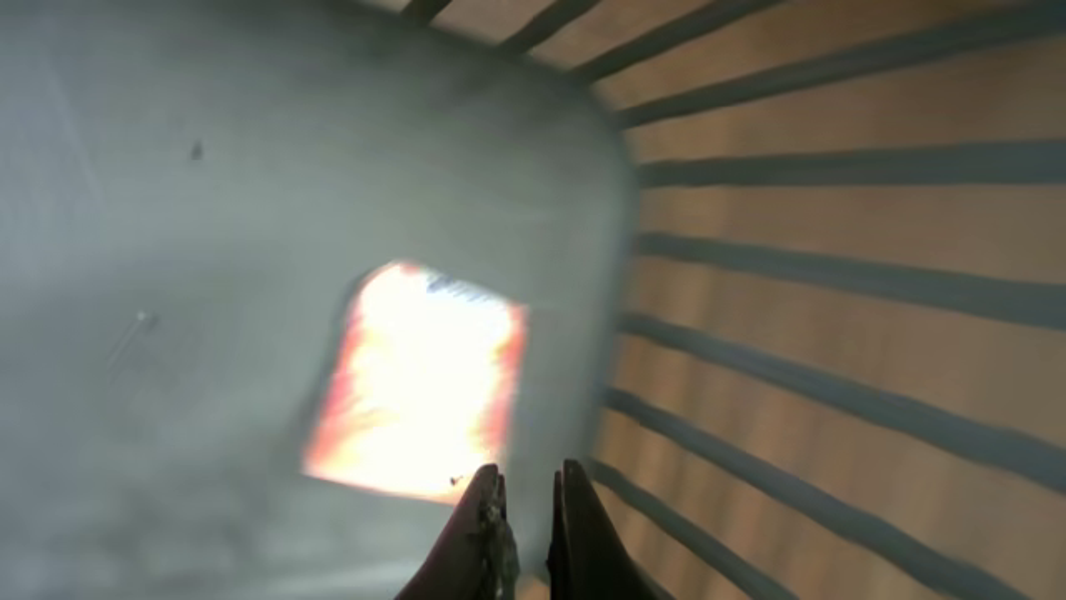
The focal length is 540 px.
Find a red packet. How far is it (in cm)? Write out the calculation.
Position in the image: (412, 422)
Edges: (393, 492), (456, 280)
Size in pixels = √((456 − 393)² + (492 − 280)²) = 221 px
Actual size ≈ 9.4 cm
Depth = focal length × actual size ÷ size in pixels = 540 × 9.4 ÷ 221 = 23.0 cm
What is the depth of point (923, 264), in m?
0.143
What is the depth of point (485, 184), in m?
0.221
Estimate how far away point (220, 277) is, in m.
0.186
